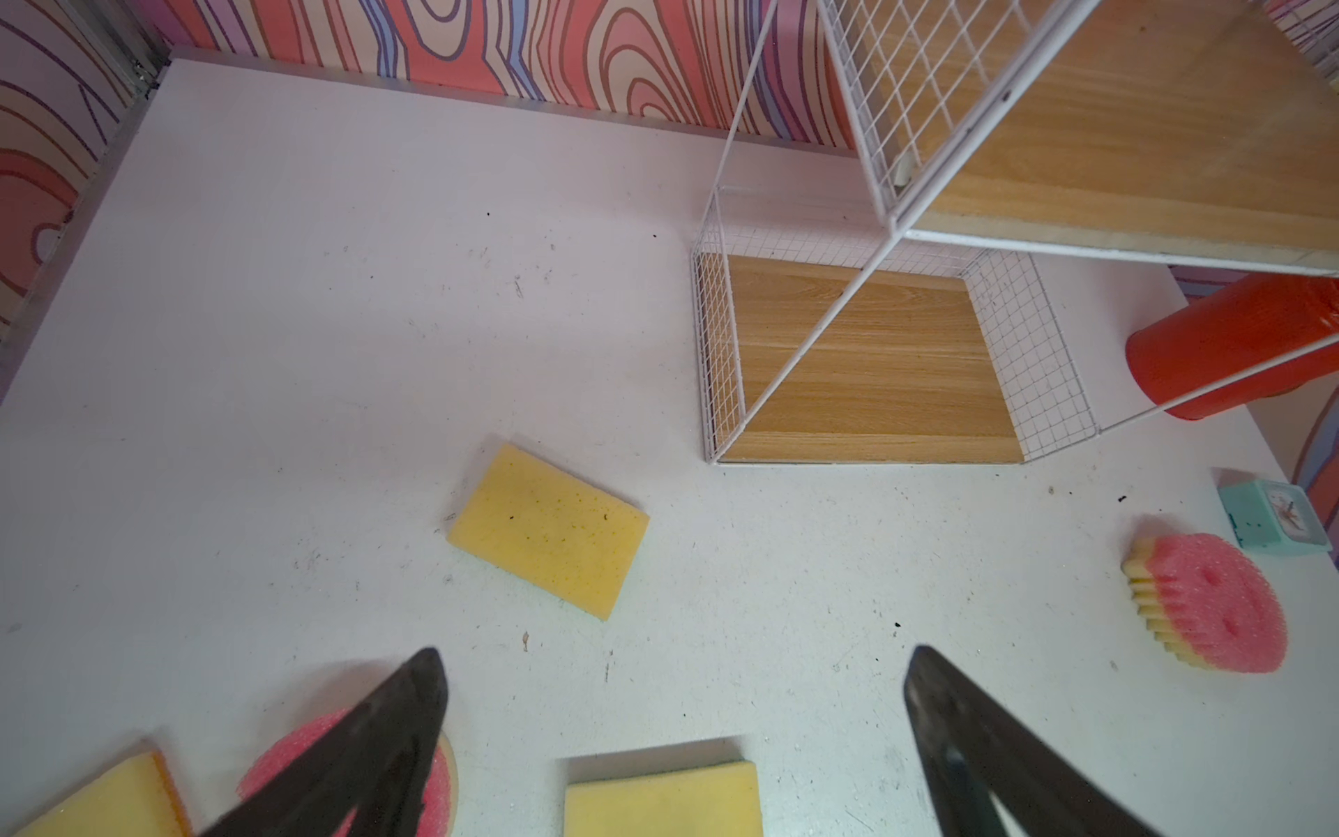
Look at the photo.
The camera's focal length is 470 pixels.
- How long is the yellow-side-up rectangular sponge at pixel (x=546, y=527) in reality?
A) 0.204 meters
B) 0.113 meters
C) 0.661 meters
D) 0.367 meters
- B
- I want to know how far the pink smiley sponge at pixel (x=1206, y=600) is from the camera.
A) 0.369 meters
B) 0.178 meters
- A
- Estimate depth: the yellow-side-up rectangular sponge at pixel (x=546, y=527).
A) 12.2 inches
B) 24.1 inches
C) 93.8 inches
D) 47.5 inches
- A
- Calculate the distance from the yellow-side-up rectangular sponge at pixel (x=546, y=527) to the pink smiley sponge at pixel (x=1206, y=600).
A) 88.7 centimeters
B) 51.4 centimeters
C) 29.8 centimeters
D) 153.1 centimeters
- B
